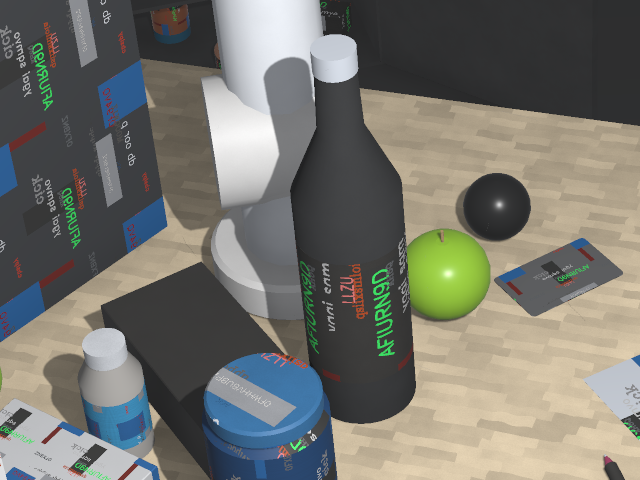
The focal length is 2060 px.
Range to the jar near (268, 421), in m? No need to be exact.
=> Roughly 1.3 metres
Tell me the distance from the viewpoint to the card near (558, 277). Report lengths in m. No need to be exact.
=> Roughly 1.6 metres
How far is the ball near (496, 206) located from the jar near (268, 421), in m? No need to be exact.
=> Roughly 0.4 metres
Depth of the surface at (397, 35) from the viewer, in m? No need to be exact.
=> Roughly 2.9 metres
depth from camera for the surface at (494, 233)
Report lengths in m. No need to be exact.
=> Roughly 1.6 metres
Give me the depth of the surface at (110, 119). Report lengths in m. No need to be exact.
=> Roughly 1.6 metres
